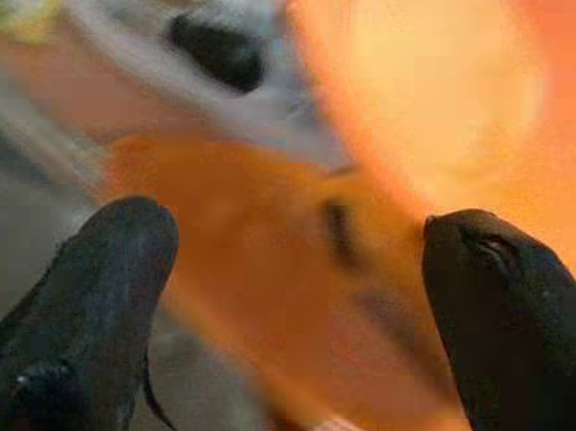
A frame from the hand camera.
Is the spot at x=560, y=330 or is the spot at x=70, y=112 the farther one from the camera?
The spot at x=70, y=112
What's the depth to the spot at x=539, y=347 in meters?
0.068 metres
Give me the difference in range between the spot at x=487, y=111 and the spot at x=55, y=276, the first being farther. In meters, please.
0.093 metres
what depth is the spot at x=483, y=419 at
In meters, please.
0.080 metres
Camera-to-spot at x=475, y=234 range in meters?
0.087 metres
